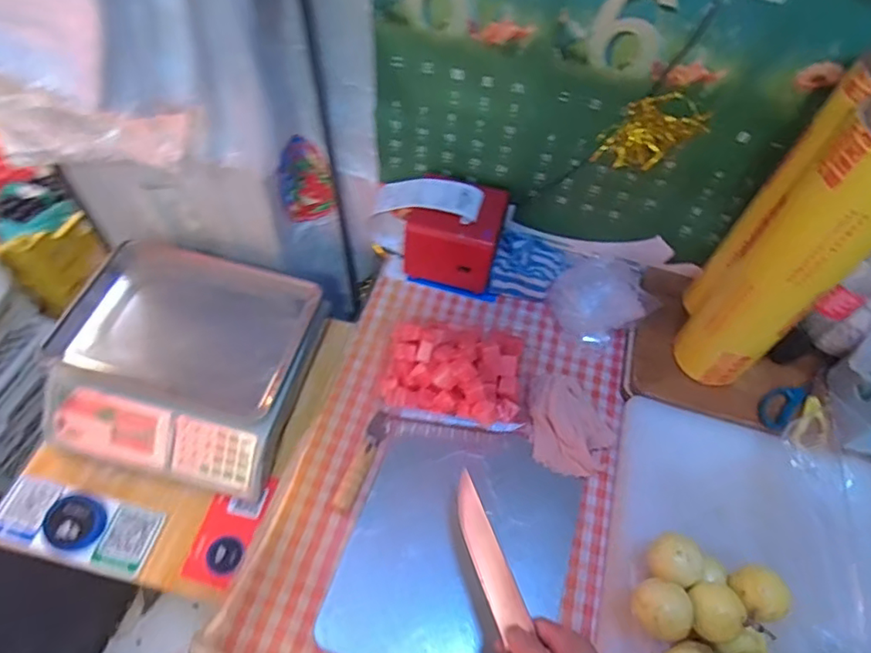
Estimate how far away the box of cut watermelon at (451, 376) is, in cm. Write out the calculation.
Opposite edges: (380, 380), (519, 380)
Physical size ≈ 17.2 cm
Apparent size = 519 - 380 = 139 px
Focal length ≈ 560 px
Depth = focal length × physical size / apparent size = 560 × 17.2 / 139 = 69.3 cm
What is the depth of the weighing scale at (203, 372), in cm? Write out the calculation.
Opposite edges: (51, 333), (296, 401)
Physical size ≈ 37.5 cm
Apparent size = √((296 - 51)² + (401 - 333)²) = 254 px
Depth = focal length × physical size / apparent size = 560 × 37.5 / 254 = 82.7 cm
